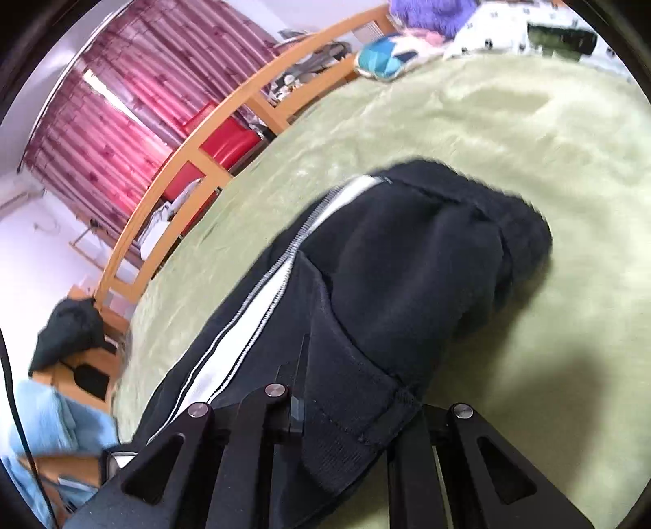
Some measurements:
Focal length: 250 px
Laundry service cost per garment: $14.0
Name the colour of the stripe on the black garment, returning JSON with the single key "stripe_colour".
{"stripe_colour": "white"}
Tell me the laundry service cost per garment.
The laundry service costs $14.0 per garment.
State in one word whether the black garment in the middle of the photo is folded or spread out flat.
Folded
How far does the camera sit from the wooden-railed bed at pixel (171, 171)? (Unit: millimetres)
about 687 millimeters
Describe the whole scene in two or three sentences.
A black garment with a white stripe lies on a bed with a pale green cover, with black gripper jaws at the bottom of the view. The bed has a wooden rail, and pink and purple curtains hang in the background. More fabric items sit at the top of the bed and on wooden furniture at the left.
